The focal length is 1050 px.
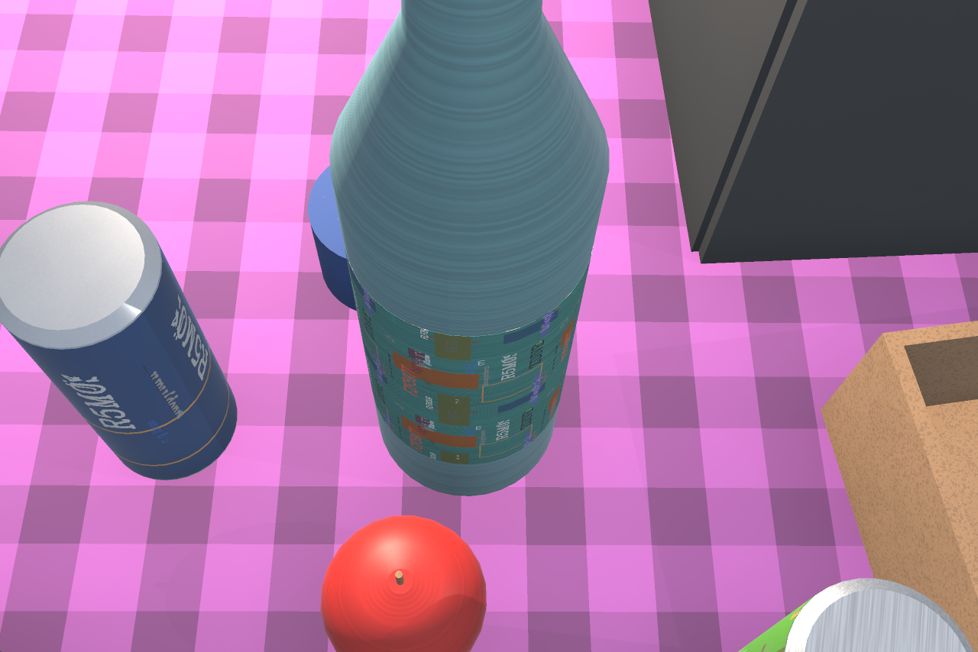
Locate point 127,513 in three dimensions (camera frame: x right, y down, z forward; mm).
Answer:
(-147, 76, 426)

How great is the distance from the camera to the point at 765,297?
479 mm

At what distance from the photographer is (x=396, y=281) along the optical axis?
28.1 centimetres

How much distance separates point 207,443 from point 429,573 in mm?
113

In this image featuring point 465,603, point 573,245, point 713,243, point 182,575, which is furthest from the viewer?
point 713,243

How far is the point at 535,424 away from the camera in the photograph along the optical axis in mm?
386

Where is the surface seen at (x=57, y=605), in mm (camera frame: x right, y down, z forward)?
(-169, 109, 409)

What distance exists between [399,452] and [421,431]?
44 millimetres

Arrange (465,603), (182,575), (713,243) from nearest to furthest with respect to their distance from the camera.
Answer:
(465,603), (182,575), (713,243)

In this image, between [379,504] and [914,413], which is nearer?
[914,413]

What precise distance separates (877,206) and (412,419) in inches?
8.91

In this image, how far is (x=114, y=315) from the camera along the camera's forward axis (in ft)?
1.043

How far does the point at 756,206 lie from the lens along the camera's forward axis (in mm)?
444

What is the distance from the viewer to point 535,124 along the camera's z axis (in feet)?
0.805

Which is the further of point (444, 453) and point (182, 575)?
point (182, 575)

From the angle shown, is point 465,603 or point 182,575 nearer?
point 465,603

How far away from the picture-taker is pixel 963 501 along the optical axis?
0.434 m

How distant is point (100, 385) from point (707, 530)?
0.794ft

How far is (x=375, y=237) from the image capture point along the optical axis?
0.269m

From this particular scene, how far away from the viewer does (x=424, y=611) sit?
358 millimetres

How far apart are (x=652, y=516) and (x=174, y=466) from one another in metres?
0.194

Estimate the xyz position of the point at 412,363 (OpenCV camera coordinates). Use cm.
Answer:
(-2.4, 1.2, 32.5)

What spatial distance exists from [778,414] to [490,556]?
5.49 inches
